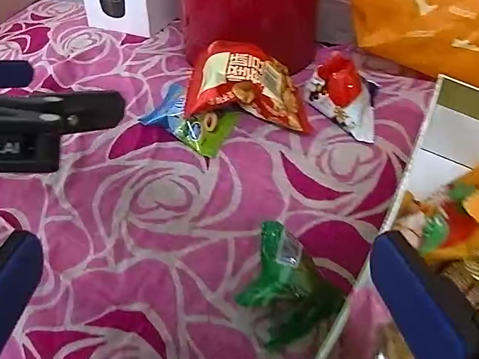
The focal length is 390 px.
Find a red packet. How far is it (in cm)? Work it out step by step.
Location: (247, 88)
Edge pixels: (190, 78), (298, 91)
Apparent size = √((298 - 190)² + (91 - 78)²) = 109 px
True size ≈ 8.3 cm
Distance = focal length × true size / apparent size = 390 × 8.3 / 109 = 29.7 cm
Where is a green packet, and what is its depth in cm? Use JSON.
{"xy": [285, 287], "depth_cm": 17.6}
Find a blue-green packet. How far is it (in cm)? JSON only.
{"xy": [198, 126], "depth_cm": 28.2}
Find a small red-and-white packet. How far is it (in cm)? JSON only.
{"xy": [339, 91], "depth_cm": 26.9}
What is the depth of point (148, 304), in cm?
20.2
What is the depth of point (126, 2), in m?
0.406
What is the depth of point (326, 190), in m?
0.247
